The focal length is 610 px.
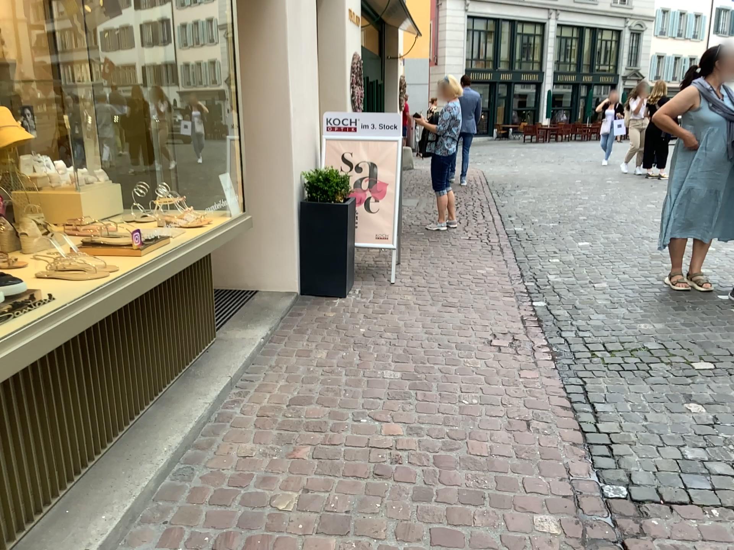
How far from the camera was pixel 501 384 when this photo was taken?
3.15 metres

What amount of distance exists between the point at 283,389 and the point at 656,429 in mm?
1741

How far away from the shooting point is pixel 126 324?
8.16 ft

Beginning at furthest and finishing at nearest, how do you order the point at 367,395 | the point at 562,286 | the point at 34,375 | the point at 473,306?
the point at 562,286 > the point at 473,306 > the point at 367,395 > the point at 34,375

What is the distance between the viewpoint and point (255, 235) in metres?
4.41

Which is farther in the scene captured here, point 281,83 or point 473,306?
point 473,306

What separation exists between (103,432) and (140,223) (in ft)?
3.19

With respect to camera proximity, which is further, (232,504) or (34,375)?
(232,504)

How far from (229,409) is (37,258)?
1.19 meters

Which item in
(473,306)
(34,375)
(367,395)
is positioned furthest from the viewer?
(473,306)

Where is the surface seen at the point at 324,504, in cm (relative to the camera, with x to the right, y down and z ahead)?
(-13, 83, 220)

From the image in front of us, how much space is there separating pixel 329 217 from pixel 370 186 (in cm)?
68

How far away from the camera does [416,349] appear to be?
3582mm

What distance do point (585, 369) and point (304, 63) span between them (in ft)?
9.31

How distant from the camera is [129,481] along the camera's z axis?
2.19 meters

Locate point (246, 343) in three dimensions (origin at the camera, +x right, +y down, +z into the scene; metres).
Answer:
(-0.65, 0.39, 3.47)

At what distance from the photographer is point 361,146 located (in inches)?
194

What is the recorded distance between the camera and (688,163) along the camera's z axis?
430 centimetres

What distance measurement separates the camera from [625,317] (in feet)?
13.3

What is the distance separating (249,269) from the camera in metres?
4.48

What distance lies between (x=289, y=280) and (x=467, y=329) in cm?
136

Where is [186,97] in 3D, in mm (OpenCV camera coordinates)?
(-1225, -1250, 4266)

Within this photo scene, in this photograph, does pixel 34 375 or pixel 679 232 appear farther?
pixel 679 232
